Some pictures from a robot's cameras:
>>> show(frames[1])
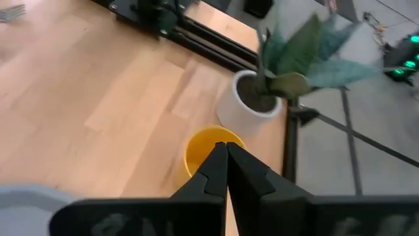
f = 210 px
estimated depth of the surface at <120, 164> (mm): 299
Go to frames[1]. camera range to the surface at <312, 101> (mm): 1963
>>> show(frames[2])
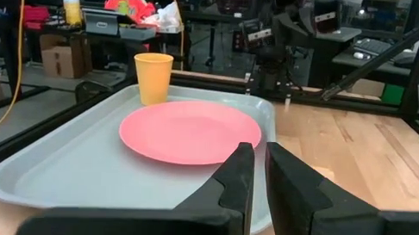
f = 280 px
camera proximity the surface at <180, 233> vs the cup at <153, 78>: surface at <180, 233>
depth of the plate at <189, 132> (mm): 521
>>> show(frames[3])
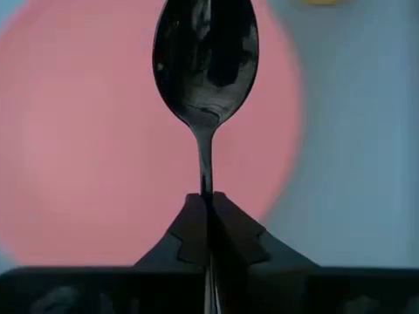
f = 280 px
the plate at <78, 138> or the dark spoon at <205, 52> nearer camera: dark spoon
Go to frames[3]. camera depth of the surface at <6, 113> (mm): 224
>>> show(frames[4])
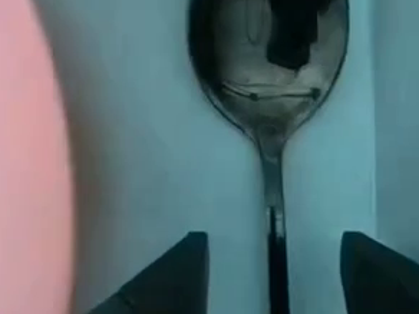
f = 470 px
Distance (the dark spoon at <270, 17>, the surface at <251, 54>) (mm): 10
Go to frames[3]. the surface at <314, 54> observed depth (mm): 224
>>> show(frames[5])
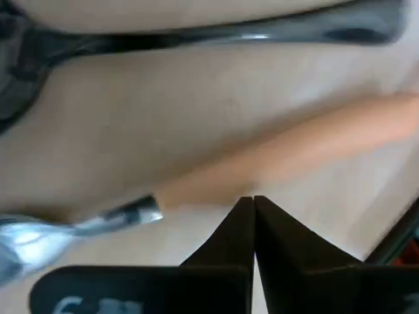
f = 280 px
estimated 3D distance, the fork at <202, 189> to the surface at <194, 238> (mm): 22
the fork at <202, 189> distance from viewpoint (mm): 89
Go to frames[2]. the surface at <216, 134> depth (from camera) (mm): 513
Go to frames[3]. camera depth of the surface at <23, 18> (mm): 239
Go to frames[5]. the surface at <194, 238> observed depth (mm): 99
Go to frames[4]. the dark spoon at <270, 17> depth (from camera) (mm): 114
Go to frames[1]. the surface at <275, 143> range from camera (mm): 418
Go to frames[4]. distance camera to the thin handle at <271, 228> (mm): 112
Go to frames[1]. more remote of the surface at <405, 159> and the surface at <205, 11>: surface at <405, 159>
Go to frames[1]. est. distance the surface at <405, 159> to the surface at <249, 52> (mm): 2391
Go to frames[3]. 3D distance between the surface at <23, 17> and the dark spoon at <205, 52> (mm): 239
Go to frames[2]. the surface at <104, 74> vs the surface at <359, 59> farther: surface at <104, 74>
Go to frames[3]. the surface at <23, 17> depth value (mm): 239
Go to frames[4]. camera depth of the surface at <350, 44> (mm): 117
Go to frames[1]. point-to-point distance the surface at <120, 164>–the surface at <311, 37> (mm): 289
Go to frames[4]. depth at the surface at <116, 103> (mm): 122
